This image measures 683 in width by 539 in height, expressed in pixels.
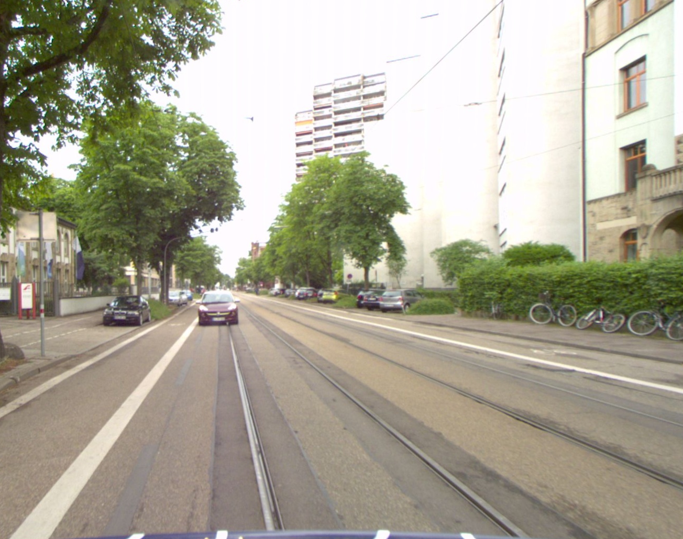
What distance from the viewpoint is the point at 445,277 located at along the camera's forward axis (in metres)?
40.4

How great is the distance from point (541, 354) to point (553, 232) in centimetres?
2166

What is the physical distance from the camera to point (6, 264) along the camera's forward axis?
28070 millimetres

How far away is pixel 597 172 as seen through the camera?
25890 millimetres

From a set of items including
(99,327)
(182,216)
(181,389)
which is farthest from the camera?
(182,216)

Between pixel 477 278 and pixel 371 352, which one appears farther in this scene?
pixel 477 278

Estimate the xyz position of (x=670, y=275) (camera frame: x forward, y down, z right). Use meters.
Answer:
(14.40, 0.21, 7.84)

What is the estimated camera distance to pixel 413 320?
76.5ft

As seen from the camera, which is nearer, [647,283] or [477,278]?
[647,283]

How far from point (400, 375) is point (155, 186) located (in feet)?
61.4

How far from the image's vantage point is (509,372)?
963 cm

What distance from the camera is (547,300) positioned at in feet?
61.6

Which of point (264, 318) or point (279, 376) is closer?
point (279, 376)

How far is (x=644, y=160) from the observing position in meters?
24.1

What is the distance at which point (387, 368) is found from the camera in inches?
377

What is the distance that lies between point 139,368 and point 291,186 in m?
47.1

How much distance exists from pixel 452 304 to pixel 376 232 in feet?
33.6

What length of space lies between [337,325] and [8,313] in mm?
17628

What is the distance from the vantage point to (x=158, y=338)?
1548 centimetres

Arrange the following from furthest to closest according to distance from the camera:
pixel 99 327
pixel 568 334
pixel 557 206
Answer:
pixel 557 206
pixel 99 327
pixel 568 334

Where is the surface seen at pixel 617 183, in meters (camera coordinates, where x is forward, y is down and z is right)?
(24.79, -3.67, 11.43)

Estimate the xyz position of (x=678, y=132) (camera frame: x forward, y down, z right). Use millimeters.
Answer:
(21427, -4921, 11714)

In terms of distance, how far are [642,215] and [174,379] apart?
61.6 ft
